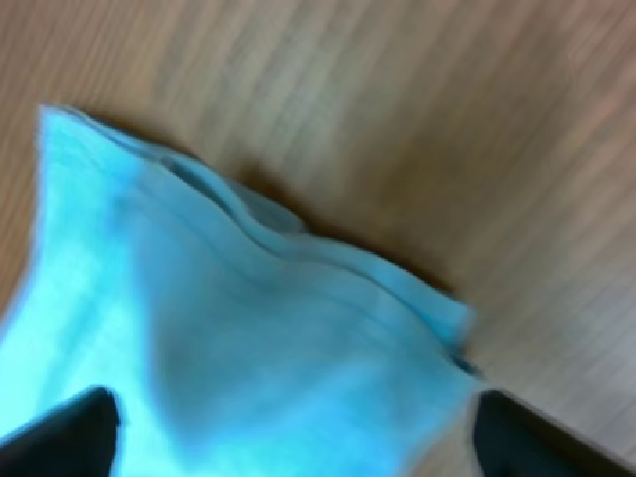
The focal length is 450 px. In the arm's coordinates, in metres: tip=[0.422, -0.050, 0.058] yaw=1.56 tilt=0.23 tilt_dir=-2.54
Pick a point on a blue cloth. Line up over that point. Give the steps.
Blue cloth: at (263, 339)
Where the gripper would land: (319, 309)
Offset right in the image ≈ -0.019 m
Offset up in the image ≈ -0.012 m
Image right, in the arm's axes = (cos(yaw), sin(yaw)) = (cos(1.56), sin(1.56)) = (0.011, 1.000)
Image up, in the arm's axes = (-sin(yaw), cos(yaw)) = (-1.000, 0.011)
Move = offset right * image right + offset up * image up = -0.019 * (0.011, 1.000) + (-0.012) * (-1.000, 0.011) = (0.012, -0.019) m
New position = tip + move = (0.422, -0.050) + (0.012, -0.019) = (0.434, -0.069) m
Distance to move = sqrt(0.012^2 + (-0.019)^2) = 0.022 m
Lined up before the move (within 0.02 m)? 0.022 >= 0.02, so no
